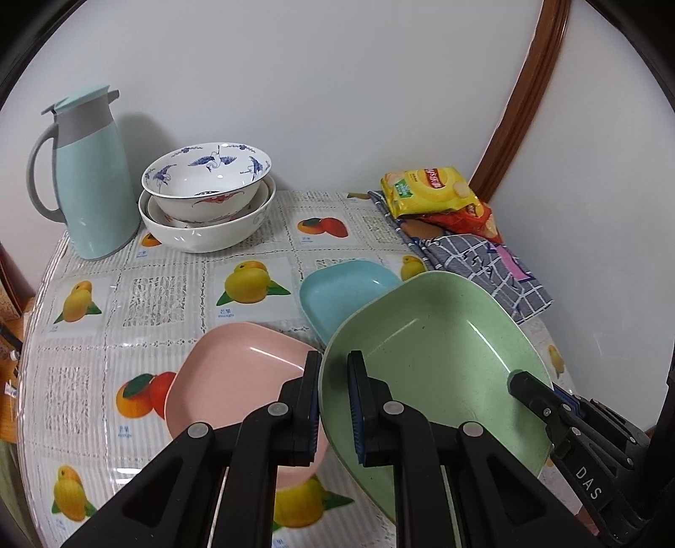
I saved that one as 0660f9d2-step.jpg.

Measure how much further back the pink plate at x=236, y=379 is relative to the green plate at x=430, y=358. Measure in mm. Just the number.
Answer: 74
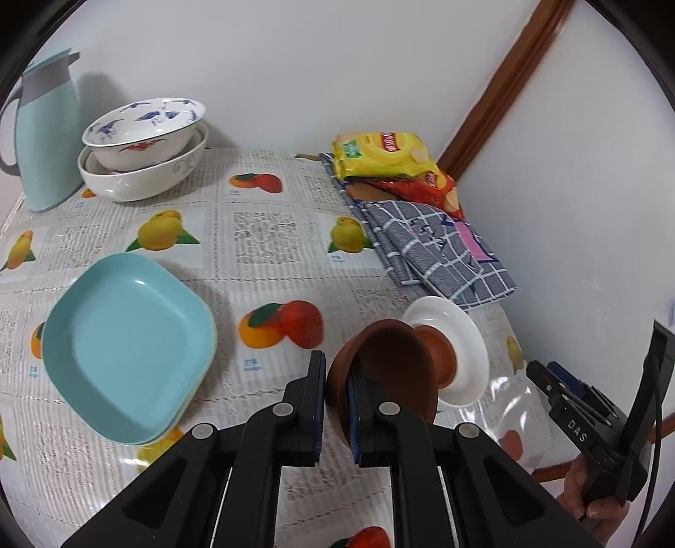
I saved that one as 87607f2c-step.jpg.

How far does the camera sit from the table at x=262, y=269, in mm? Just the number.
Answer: 273
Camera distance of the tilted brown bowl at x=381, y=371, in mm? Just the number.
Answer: 131
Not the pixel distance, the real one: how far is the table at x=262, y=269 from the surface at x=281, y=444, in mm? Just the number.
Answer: 228
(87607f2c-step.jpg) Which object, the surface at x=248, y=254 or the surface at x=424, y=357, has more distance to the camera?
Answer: surface at x=248, y=254
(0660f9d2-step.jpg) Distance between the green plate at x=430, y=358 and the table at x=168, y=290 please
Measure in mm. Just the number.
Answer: 283
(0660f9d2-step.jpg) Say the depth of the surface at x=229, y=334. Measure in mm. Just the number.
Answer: 235
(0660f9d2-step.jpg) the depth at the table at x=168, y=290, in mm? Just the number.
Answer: 264
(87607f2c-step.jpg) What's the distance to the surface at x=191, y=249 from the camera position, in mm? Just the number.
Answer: 250
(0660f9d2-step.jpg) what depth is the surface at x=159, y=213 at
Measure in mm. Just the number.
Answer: 268
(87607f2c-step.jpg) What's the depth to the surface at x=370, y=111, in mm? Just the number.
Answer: 429
